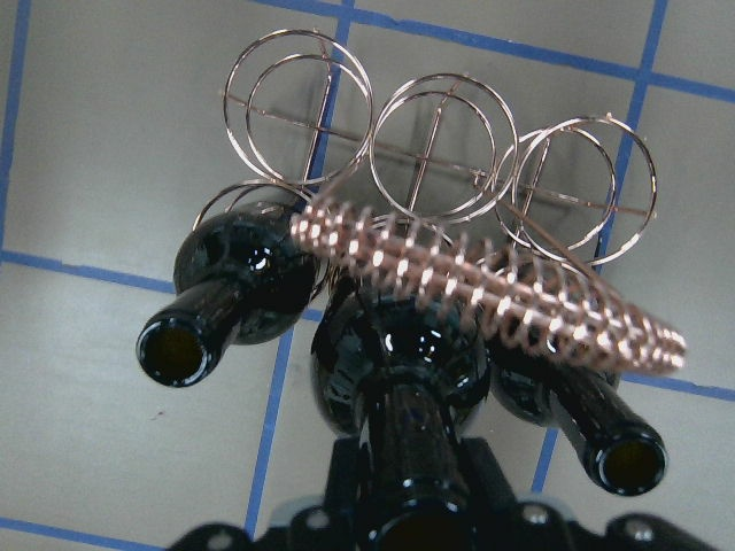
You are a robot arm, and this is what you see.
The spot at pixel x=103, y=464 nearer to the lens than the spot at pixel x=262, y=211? no
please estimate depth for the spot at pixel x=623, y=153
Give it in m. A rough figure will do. 0.42 metres
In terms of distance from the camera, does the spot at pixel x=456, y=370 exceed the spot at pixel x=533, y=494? no
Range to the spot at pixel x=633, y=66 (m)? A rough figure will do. 0.41 metres
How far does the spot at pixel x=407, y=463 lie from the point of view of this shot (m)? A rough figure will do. 0.12 metres
